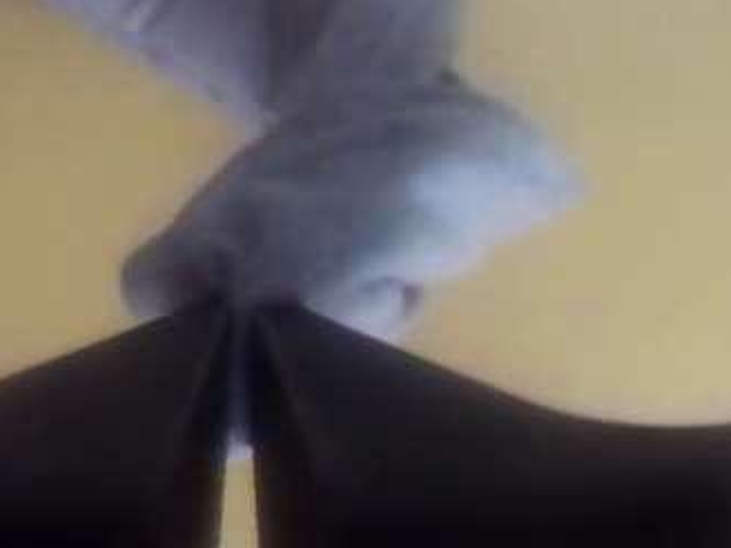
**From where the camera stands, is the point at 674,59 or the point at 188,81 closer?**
The point at 188,81.

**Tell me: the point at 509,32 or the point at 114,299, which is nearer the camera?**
The point at 114,299.

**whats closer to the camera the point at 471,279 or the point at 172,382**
The point at 172,382.

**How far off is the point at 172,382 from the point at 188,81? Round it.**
19 cm.

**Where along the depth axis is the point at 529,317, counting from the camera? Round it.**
24 cm.

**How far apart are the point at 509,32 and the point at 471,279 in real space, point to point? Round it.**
10 cm.

